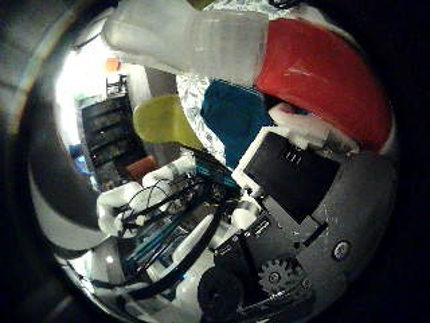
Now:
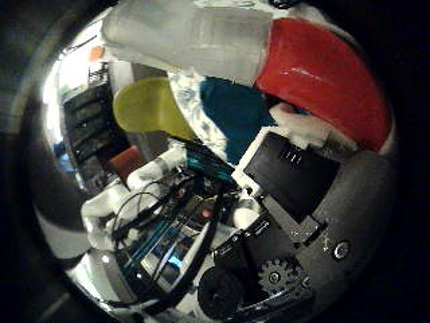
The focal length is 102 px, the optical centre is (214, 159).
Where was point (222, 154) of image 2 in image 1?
[223, 159]
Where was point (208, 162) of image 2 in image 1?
[215, 170]
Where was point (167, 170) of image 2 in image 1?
[177, 174]
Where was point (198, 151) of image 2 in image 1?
[204, 158]
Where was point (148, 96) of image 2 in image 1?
[164, 111]
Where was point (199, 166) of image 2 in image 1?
[207, 173]
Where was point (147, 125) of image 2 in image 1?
[163, 136]
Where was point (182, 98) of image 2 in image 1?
[190, 114]
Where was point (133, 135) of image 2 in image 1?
[150, 145]
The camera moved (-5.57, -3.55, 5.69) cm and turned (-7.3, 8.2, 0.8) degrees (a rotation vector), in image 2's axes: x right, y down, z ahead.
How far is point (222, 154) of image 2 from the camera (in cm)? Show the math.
Match in image 1: (223, 159)
Lens distortion: small
With the camera's turn undone = (223, 159) rotated by (7.3, -8.2, -0.8) degrees = (208, 146)
Shift in x = 208 - 222 = -14 px
Pixels from centre = 208 - 214 = -6 px
Depth = (focal length * move right - pixels from centre * move ahead) / shift = (102 * (-5.57) - (-6) * 5.69) / (-14) = (-568.14 - (-34.14)) / (-14) = -534 / (-14) = 38.1 cm
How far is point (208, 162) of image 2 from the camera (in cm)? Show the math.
Match in image 1: (215, 170)
Lens distortion: small
With the camera's turn undone = (215, 170) rotated by (7.3, -8.2, -0.8) degrees = (200, 157)
Shift in x = 200 - 208 = -8 px, too small to triangulate
Depth ~ 53.6 cm
